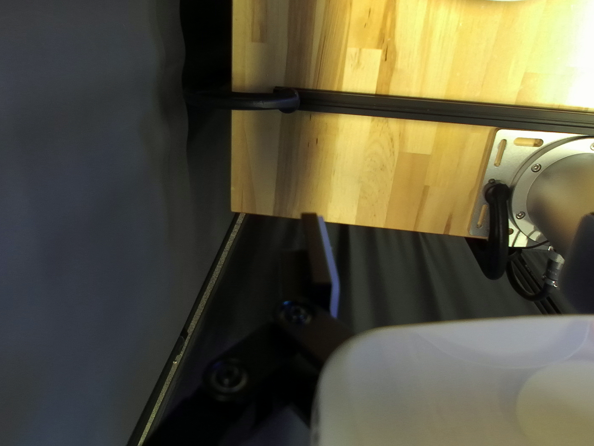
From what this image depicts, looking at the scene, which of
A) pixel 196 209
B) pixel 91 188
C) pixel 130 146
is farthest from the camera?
pixel 196 209

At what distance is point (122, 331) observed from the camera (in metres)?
0.490

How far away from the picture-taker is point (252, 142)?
1.667ft

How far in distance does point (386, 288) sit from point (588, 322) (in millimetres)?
625

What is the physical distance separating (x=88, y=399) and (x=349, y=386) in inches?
17.95

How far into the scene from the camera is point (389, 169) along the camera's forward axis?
0.507 m

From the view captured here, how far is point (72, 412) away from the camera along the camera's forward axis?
0.409 m

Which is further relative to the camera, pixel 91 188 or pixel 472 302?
pixel 472 302

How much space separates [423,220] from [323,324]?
454mm

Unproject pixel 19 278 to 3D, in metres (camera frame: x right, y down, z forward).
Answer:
(-0.214, 0.043, 0.323)

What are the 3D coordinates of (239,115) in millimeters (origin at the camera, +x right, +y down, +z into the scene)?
(-65, -122, 496)

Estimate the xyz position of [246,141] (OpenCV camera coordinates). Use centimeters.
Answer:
(-6.0, -9.5, 50.9)

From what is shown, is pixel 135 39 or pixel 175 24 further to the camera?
pixel 175 24

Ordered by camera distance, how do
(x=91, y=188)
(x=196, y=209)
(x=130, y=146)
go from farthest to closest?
(x=196, y=209), (x=130, y=146), (x=91, y=188)

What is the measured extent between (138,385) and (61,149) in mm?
335

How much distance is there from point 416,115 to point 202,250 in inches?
16.37

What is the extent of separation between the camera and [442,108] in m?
0.468

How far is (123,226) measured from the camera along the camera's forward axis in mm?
470

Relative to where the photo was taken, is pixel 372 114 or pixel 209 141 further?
pixel 209 141

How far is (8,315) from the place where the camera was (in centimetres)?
31.5

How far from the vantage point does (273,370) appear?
0.310ft

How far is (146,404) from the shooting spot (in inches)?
22.75

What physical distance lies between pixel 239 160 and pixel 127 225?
14.9 centimetres
